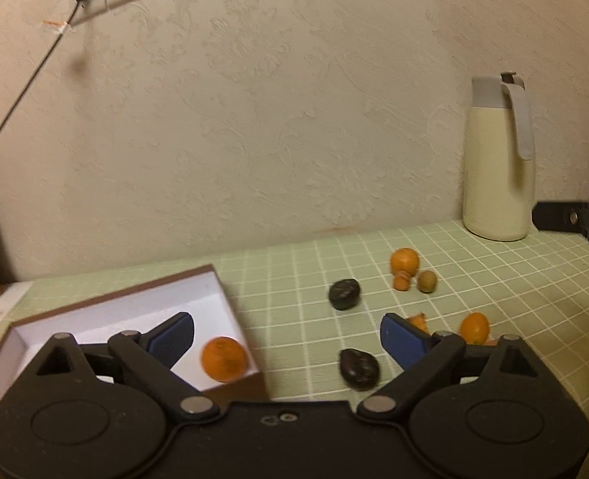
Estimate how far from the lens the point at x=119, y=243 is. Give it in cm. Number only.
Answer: 52.3
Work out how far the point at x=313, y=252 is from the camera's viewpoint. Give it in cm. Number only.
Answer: 47.9
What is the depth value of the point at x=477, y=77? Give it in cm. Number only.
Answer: 37.4
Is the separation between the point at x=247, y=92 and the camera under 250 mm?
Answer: No
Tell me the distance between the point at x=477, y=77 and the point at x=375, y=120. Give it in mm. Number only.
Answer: 193
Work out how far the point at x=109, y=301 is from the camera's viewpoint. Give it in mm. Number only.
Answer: 344
